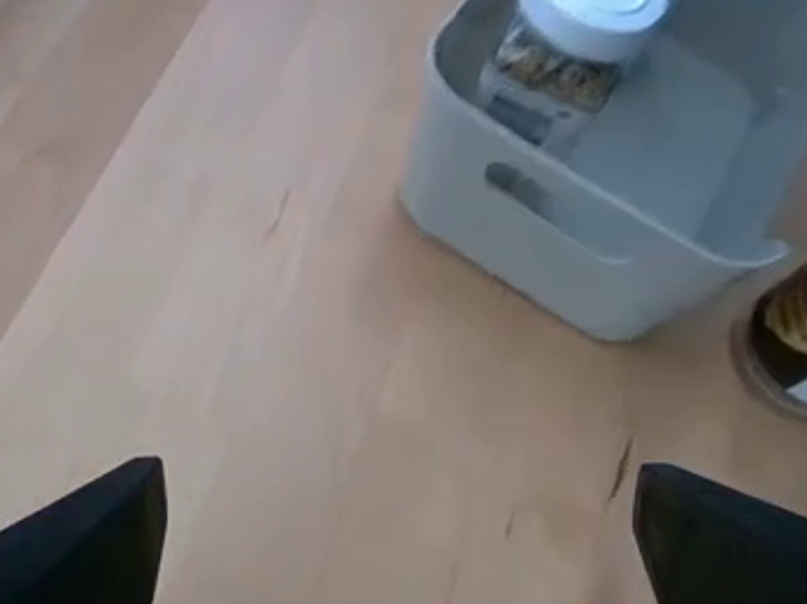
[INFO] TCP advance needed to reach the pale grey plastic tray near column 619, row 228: 156 mm.
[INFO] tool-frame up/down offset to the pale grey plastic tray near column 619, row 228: Up 13 mm.
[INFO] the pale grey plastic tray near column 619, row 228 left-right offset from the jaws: Right 92 mm.
